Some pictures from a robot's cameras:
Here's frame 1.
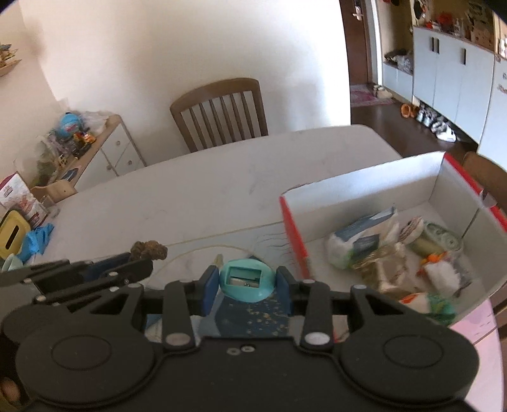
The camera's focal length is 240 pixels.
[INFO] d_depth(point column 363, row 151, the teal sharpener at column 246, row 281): 32.7 cm
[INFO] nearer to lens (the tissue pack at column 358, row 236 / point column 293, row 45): the tissue pack at column 358, row 236
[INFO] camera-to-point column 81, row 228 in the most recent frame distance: 53.2 cm
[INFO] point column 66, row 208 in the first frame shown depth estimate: 63.3 cm
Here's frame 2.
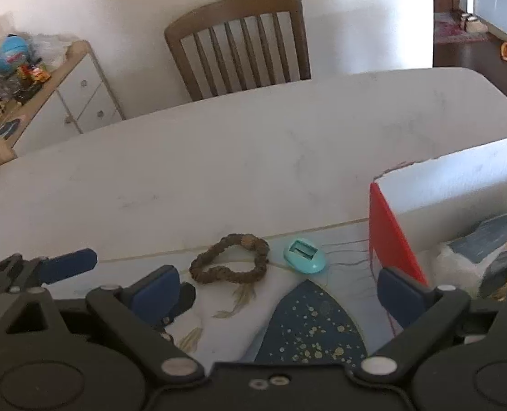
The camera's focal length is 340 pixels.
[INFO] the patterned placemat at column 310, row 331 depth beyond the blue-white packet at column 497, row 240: 6.3 cm
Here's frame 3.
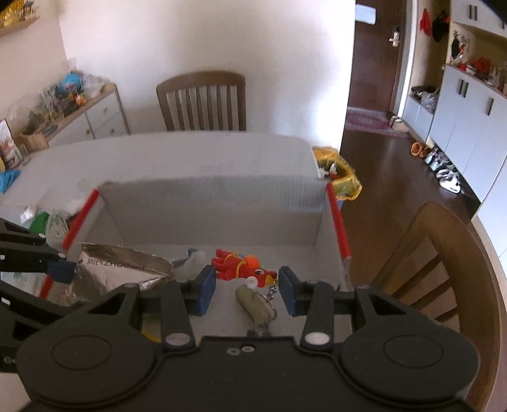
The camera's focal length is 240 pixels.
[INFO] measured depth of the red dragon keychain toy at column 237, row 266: 13.9 cm
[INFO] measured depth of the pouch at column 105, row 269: 14.0 cm
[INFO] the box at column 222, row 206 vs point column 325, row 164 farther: point column 325, row 164
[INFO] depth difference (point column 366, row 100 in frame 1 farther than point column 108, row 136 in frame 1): 121.3 cm
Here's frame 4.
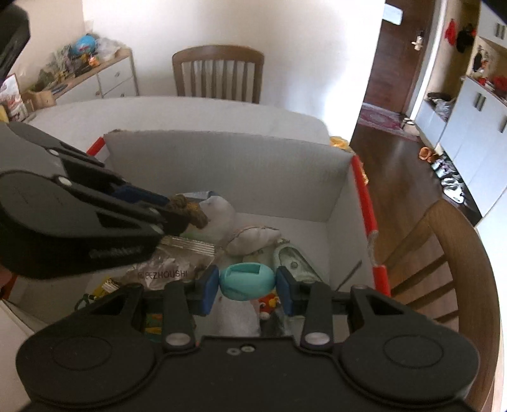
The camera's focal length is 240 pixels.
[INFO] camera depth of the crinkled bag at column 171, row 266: 19.7 cm
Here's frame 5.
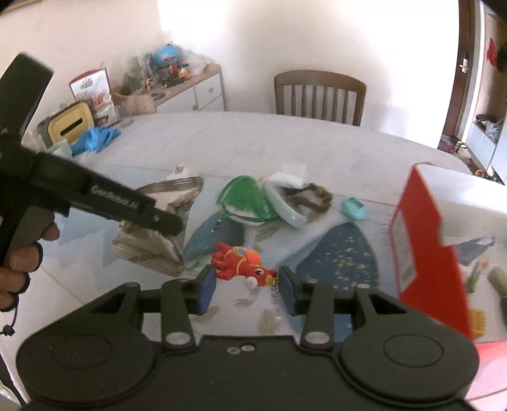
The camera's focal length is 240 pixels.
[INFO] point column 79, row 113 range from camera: 57.9 cm
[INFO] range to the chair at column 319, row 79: 95.2 cm
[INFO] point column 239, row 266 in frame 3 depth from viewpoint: 13.9 cm
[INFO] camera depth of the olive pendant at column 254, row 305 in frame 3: 22.9 cm
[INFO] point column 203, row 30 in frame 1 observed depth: 83.5 cm
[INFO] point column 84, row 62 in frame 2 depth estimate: 101.4 cm
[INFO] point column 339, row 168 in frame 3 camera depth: 119.1 cm
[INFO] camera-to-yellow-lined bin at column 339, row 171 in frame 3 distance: 119.3 cm
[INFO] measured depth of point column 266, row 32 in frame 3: 83.7 cm
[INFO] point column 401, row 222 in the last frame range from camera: 24.5 cm
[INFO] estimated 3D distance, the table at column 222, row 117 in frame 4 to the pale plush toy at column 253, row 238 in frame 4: 32.5 cm
